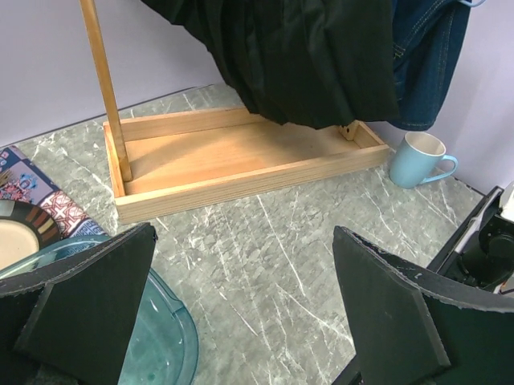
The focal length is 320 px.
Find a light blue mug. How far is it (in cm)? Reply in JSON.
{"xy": [419, 158], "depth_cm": 61.5}
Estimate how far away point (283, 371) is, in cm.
40.4
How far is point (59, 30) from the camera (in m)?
0.599
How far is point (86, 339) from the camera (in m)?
0.090
